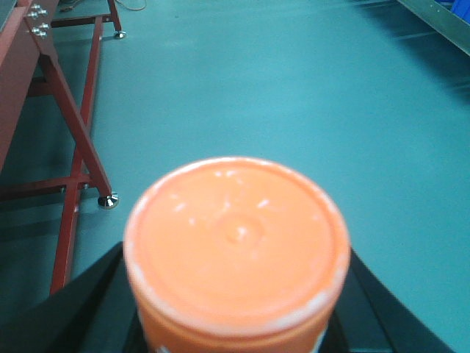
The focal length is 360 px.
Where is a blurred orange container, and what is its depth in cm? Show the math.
Position in the image: (236, 251)
Opposite edges: (124, 255), (349, 255)
Size in the image = 349 - 124 = 225 px
Real size: about 5.3 cm
Depth = focal length * real size / size in the image = 360 * 5.3 / 225 = 8.5 cm
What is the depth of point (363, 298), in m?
0.09
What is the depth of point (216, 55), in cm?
220.6
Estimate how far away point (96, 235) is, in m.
1.29
